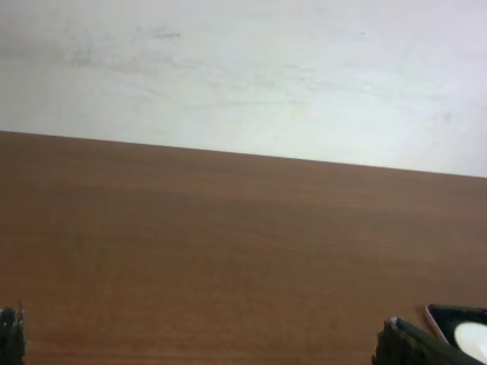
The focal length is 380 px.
Along the approach vector, what's the offset from the TCP to the phone at (473, 329)? Use inches. Just the number.
7.1
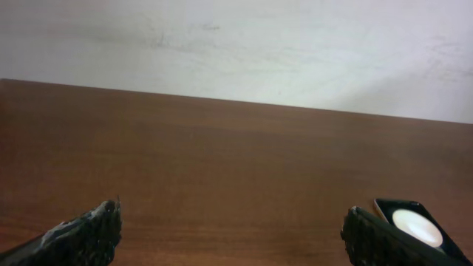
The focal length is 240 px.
Along the approach vector, what's the offset from the TCP to the phone at (404, 213)? Use inches. Just the number.
7.2
